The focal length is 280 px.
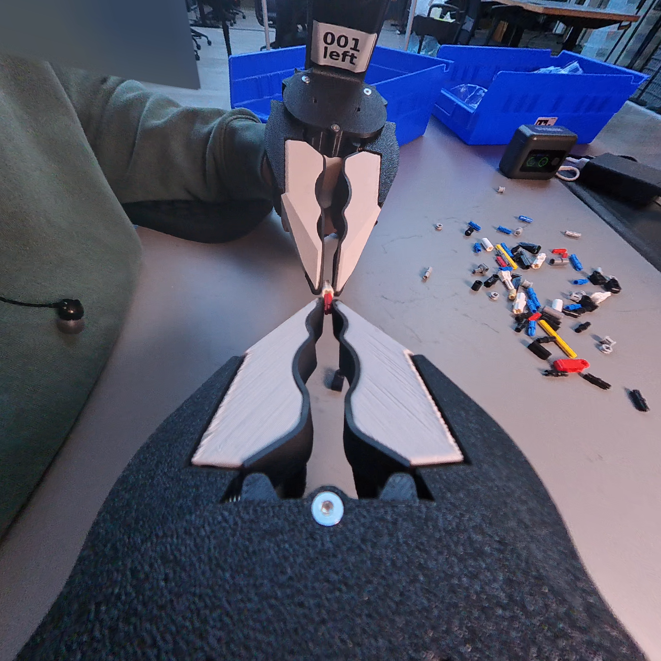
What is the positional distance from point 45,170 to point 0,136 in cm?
2.7

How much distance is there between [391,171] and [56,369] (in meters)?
0.25

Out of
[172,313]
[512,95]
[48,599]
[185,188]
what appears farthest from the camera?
[512,95]

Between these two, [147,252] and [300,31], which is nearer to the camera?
[147,252]

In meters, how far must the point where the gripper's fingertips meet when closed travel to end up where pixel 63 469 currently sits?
0.18

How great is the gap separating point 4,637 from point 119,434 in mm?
88

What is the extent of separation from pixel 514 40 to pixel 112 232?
4059 mm

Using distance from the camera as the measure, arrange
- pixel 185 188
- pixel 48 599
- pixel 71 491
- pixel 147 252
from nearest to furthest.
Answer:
1. pixel 48 599
2. pixel 71 491
3. pixel 147 252
4. pixel 185 188

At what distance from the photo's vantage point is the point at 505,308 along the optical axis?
0.26 metres

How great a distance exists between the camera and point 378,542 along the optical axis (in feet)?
0.15

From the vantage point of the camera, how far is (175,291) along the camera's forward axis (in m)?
0.25

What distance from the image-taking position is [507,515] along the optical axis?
5.4 cm

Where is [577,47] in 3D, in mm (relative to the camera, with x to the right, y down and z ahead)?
(3819, -4367, 4282)

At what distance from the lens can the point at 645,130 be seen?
2.88m

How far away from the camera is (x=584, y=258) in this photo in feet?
1.03

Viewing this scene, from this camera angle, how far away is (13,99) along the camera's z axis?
17.8 centimetres

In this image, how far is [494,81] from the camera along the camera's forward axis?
42.2 cm

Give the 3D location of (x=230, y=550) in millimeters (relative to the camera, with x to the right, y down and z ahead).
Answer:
(-17, 37, 46)

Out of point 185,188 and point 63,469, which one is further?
point 185,188

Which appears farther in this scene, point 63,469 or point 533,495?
point 63,469

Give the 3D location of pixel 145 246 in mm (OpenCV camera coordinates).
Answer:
(-192, -88, 289)

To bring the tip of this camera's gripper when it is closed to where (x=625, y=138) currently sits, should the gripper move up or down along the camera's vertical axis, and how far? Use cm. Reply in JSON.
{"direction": "up", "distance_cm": 182.9}

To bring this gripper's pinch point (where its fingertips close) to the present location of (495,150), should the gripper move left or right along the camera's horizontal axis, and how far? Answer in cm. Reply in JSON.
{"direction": "right", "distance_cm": 29.5}

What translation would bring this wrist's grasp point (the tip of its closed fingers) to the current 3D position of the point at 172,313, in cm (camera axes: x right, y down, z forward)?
(-13.5, 0.0, 8.4)

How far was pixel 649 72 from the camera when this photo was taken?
348.8 centimetres

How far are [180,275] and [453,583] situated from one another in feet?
0.95

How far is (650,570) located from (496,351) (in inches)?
5.58
